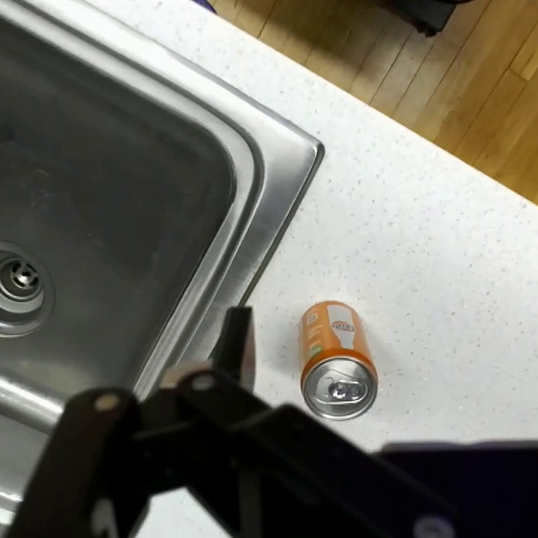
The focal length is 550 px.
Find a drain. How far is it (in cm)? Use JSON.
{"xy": [2, 288], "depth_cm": 60.8}
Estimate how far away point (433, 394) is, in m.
0.53
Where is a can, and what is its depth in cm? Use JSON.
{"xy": [338, 379], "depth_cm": 40.9}
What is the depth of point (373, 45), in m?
1.24
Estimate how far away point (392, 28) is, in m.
1.23
